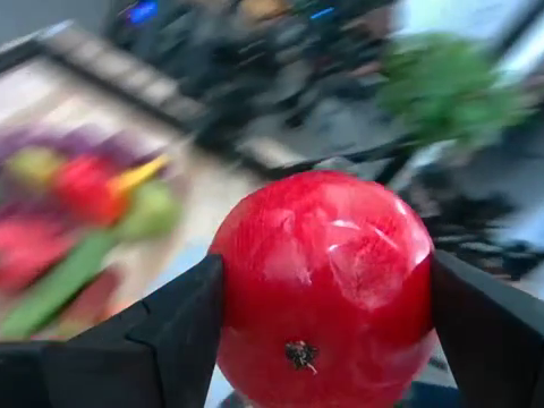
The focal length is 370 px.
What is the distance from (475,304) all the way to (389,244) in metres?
0.026

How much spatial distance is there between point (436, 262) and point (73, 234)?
471 mm

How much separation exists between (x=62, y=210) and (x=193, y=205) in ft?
0.821

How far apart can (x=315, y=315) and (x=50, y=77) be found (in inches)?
32.33

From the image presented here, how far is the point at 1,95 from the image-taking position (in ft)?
2.034

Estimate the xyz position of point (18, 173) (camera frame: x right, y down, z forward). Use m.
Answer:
(-0.305, -0.036, 0.452)

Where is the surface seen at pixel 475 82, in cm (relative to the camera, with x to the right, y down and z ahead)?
(32.8, -19.7, 57.6)

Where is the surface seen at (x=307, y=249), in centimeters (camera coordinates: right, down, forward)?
(0.9, 1.2, 9.5)

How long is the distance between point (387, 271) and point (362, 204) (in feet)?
0.068

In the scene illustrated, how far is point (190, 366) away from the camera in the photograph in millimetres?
77

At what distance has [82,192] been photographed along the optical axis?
1.504 ft

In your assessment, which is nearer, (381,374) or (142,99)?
(381,374)

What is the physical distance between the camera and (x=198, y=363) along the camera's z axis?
0.268 feet

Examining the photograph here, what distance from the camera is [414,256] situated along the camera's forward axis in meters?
0.096

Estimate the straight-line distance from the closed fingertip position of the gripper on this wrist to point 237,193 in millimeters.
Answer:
696

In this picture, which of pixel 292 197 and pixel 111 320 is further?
pixel 292 197

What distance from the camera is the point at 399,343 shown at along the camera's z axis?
3.68 inches

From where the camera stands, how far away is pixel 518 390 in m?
0.063

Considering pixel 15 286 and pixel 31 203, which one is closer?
pixel 15 286

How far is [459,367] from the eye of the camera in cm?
8.2

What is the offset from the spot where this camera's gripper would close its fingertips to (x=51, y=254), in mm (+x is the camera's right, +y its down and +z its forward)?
(-262, 37, 311)

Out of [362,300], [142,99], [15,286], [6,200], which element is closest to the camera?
[362,300]

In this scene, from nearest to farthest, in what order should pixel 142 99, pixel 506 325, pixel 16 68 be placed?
pixel 506 325
pixel 16 68
pixel 142 99

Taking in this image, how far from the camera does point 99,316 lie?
419 mm

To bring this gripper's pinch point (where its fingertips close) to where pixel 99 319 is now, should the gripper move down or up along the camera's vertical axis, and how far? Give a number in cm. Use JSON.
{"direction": "down", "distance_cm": 11.0}

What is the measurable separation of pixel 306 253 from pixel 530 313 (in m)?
0.050

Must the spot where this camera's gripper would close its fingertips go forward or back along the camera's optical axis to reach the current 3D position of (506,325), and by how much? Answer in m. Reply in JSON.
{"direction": "back", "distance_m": 0.043}
